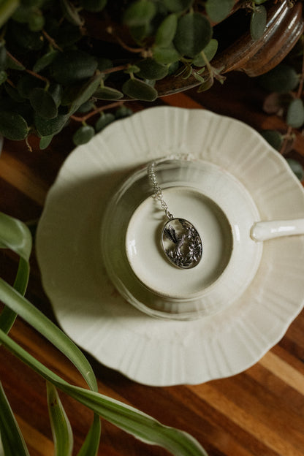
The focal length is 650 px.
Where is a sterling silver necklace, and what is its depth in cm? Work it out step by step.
Location: (177, 231)
Opposite edges: (149, 165), (190, 267)
Apparent size = sqrt((190 - 149)**2 + (267 - 165)**2) = 110 px
True size ~ 5.2 cm
Distance = focal length * true size / apparent size = 650 * 5.2 / 110 = 30.7 cm
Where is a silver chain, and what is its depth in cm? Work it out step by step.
Location: (156, 183)
Opposite edges: (166, 215), (167, 156)
Apparent size = sqrt((167 - 166)**2 + (215 - 156)**2) = 59 px
True size ~ 2.8 cm
Distance = focal length * true size / apparent size = 650 * 2.8 / 59 = 30.8 cm
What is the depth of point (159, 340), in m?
0.340
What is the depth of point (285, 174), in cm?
34.8
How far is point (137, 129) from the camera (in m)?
0.353
